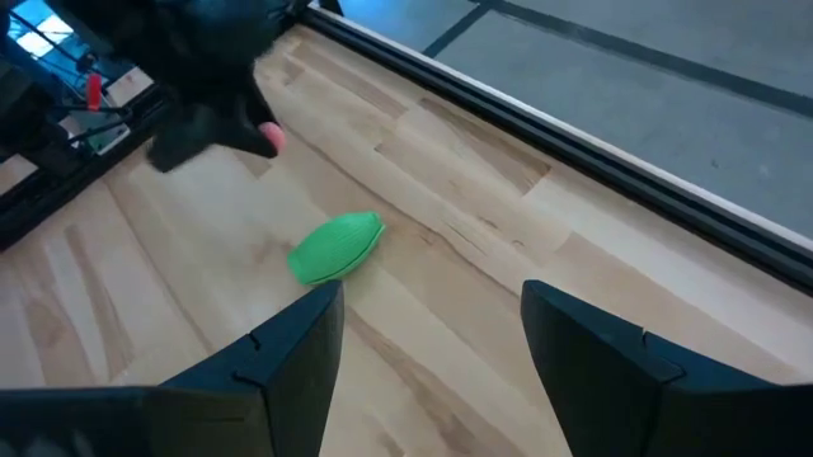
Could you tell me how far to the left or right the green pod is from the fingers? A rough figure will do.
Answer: Left 7cm.
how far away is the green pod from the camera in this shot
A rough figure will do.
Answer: Roughly 36cm.
